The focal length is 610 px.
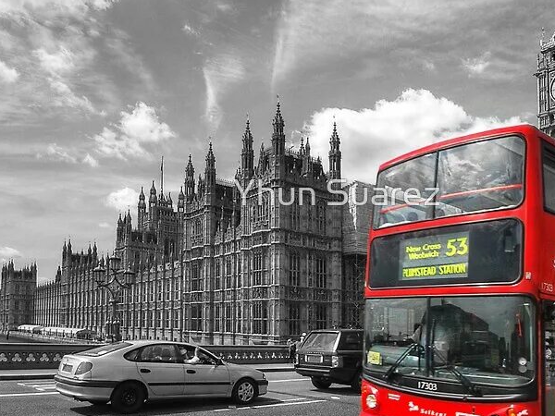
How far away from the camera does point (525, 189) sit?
25.2ft

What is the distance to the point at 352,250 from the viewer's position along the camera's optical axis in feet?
204

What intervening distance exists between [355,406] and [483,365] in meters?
7.36

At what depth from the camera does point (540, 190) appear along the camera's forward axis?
7692mm

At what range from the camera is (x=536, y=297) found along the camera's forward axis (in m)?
7.30

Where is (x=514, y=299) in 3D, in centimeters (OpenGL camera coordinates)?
(293, -113, -734)

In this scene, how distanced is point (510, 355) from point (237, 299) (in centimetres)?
5758

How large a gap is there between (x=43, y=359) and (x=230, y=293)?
136 ft

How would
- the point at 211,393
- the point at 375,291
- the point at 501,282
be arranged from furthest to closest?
the point at 211,393 > the point at 375,291 > the point at 501,282

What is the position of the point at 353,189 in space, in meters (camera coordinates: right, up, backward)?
(8.53, 1.99, -67.48)

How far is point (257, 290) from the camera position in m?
60.8

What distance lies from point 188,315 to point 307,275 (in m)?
19.3

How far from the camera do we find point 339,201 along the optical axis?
207ft

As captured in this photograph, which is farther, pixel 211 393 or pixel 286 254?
pixel 286 254

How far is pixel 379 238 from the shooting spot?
932 cm

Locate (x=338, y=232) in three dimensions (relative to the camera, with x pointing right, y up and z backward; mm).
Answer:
(6250, -2523, -62336)

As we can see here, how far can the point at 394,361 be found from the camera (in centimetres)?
859

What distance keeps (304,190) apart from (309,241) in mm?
5141

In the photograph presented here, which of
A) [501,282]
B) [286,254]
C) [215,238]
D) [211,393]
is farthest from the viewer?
[215,238]

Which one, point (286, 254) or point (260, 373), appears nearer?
point (260, 373)

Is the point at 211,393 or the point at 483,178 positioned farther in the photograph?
the point at 211,393

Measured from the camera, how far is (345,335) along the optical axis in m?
18.3

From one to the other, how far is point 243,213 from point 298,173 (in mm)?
7311
